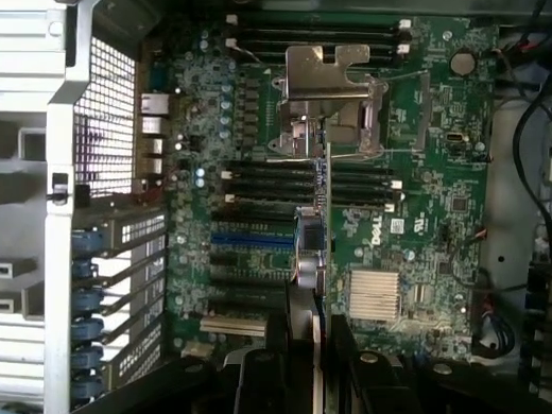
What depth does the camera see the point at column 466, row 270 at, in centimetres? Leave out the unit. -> 37.1
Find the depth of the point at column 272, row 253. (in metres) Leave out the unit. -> 0.386
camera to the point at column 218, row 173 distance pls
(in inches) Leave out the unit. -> 15.1
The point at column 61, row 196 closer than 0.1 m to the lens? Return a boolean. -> false
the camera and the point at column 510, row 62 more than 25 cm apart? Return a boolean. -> true
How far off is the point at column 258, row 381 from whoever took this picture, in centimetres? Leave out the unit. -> 9.5
